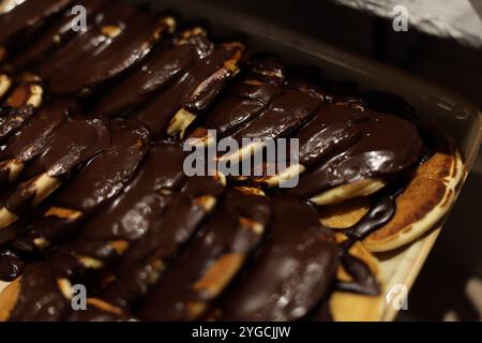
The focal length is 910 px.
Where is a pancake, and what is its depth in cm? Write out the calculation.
Position in the image: (422, 199)
Edge pixels: (383, 251), (457, 151)
Size in pixels = sqrt((457 - 383)^2 + (251 - 151)^2) = 124 px
Physical size ≈ 7.4 cm
Depth = focal length * physical size / size in pixels = 910 * 7.4 / 124 = 54.3 cm
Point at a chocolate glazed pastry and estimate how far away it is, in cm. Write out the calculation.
Position in the image: (162, 242)
Edge pixels: (110, 304), (216, 177)
Size in pixels = sqrt((216 - 110)^2 + (304 - 177)^2) = 165 px
Physical size ≈ 9.2 cm
Depth = focal length * physical size / size in pixels = 910 * 9.2 / 165 = 50.7 cm
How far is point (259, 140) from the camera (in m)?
0.547
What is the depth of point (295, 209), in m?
0.521
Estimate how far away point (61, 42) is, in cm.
61.0
